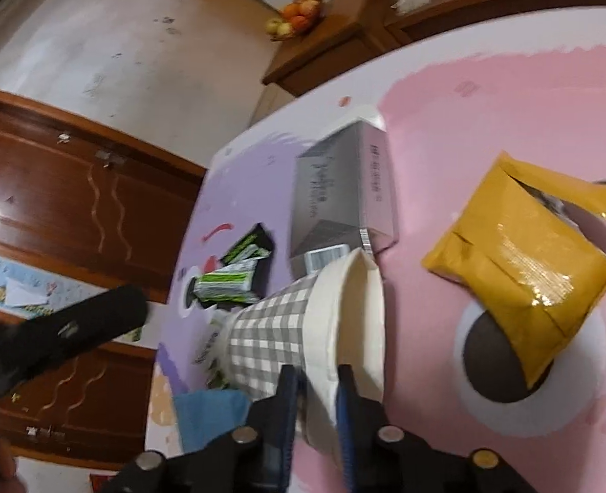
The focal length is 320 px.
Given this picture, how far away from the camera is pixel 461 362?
11.3 cm

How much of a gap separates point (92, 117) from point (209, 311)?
1907mm

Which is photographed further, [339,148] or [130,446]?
[130,446]

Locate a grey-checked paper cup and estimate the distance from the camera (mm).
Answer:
[273, 334], 136 mm

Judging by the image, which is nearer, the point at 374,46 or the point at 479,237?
the point at 479,237

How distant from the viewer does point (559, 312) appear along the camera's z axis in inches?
3.00

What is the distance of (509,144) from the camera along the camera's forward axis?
0.128 metres

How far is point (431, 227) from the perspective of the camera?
15.0 cm

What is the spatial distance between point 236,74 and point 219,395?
248.6 cm

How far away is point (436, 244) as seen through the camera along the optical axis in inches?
5.39

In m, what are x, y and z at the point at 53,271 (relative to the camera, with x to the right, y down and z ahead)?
(-1.410, 0.080, 1.355)

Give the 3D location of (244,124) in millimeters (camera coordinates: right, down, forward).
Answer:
(-440, -924, 2209)

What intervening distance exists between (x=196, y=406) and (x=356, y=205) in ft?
0.507

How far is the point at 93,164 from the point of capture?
5.359ft

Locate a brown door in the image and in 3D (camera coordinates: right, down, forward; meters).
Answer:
(68, 206), at (-1.438, -0.306, 1.529)

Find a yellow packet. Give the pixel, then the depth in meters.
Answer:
(524, 272), 0.089 meters

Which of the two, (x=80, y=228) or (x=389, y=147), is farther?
(x=80, y=228)

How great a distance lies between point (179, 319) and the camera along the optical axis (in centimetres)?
36.7

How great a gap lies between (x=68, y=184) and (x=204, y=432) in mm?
2029

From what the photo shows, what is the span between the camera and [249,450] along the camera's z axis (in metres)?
0.066
